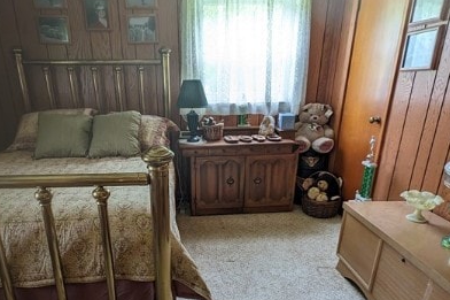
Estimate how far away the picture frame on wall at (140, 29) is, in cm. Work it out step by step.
Edges: (142, 14), (142, 44)
Physical size ≈ 28.7 cm
Size in the image = 44 − 14 = 30 px
Focal length ≈ 310 px
Depth = focal length × physical size ÷ size in the image = 310 × 28.7 ÷ 30 = 296.6 cm
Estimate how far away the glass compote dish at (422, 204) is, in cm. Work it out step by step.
Edges: (400, 198), (443, 198)
Physical size ≈ 23.4 cm
Size in the image = 443 − 400 = 43 px
Depth = focal length × physical size ÷ size in the image = 310 × 23.4 ÷ 43 = 168.7 cm
